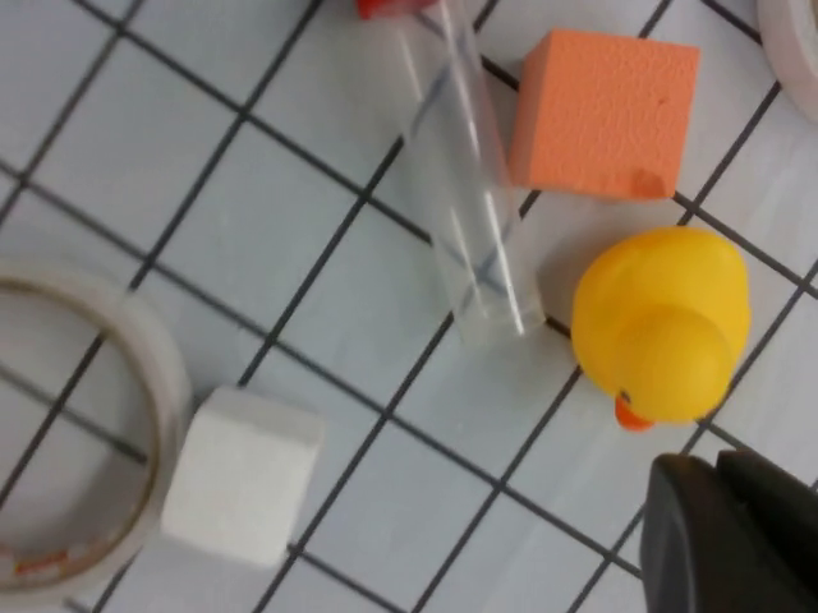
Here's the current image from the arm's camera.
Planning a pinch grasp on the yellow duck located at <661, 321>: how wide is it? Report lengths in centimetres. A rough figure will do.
5 centimetres

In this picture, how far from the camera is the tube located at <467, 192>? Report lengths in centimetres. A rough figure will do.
22 centimetres

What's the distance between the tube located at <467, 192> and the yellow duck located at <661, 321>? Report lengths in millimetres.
68 millimetres

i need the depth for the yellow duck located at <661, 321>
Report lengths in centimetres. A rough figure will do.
18 centimetres

